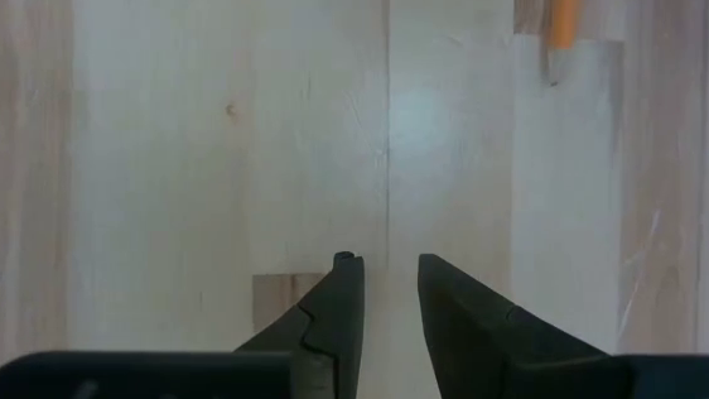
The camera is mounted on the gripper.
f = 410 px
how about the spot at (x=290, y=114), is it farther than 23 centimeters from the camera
no

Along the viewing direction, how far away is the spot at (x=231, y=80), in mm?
124 millimeters

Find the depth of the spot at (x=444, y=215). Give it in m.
0.137 meters

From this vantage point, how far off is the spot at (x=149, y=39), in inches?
4.7 inches

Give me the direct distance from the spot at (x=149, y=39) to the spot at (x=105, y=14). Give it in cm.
1.4 centimeters

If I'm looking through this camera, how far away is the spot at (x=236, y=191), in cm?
12.6 centimeters

